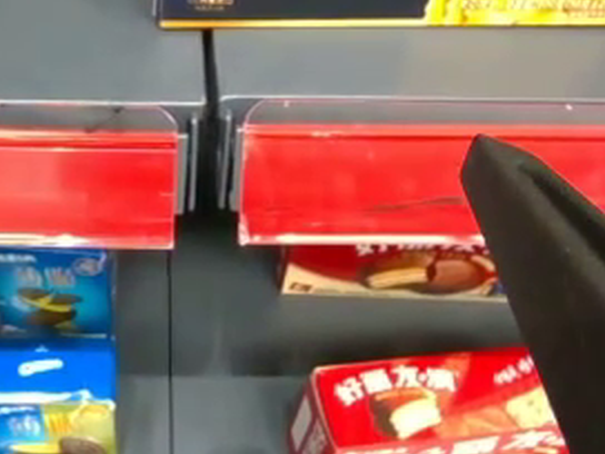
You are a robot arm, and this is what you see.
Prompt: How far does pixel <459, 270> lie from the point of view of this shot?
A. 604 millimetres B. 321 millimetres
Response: A

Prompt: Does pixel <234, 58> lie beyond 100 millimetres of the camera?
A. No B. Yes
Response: B

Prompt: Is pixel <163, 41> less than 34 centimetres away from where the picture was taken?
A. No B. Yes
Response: B

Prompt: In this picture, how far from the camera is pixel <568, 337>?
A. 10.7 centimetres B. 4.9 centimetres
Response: A

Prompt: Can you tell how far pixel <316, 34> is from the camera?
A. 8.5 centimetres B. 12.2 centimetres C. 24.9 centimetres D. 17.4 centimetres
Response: C

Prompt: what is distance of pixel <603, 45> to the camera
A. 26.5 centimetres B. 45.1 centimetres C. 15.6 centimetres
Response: A

